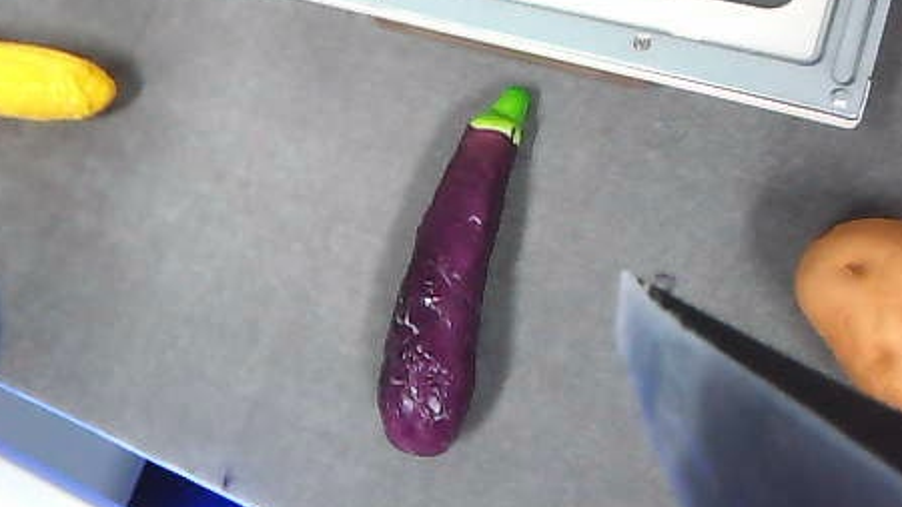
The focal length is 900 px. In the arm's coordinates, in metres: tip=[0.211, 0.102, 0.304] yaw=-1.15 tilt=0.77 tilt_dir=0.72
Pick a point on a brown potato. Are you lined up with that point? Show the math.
Brown potato: pixel (874, 311)
Going straight down, the gripper lands at: (498, 414)
Error right in the picture ≈ 0.139 m
Error up in the picture ≈ 0.032 m
Picture right, in the arm's axes = (cos(yaw), sin(yaw)) = (cos(-1.15), sin(-1.15)) = (0.408, -0.913)
Picture up, in the arm's axes = (-sin(yaw), cos(yaw)) = (0.913, 0.408)
Move = error right · picture right + error up · picture up = 0.139 · (0.408, -0.913) + 0.032 · (0.913, 0.408) = (0.086, -0.114) m
New position = tip + move = (0.211, 0.102) + (0.086, -0.114) = (0.297, -0.012) m
Length of the move = √(0.086² + (-0.114)²) = 0.143 m
Lined up (within 0.02 m)? 0.143 ≥ 0.02, so no
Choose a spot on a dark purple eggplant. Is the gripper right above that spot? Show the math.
Dark purple eggplant: pixel (441, 281)
Going straight down, the gripper lands at: (498, 414)
Error right in the picture ≈ -0.017 m
Error up in the picture ≈ 0.053 m
Picture right, in the arm's axes = (cos(yaw), sin(yaw)) = (cos(-1.15), sin(-1.15)) = (0.408, -0.913)
Picture up, in the arm's axes = (-sin(yaw), cos(yaw)) = (0.913, 0.408)
Move = error right · picture right + error up · picture up = -0.017 · (0.408, -0.913) + 0.053 · (0.913, 0.408) = (0.041, 0.037) m
New position = tip + move = (0.211, 0.102) + (0.041, 0.037) = (0.252, 0.139) m
Length of the move = √(0.041² + 0.037²) = 0.055 m
Lined up (within 0.02 m)? 0.055 ≥ 0.02, so no
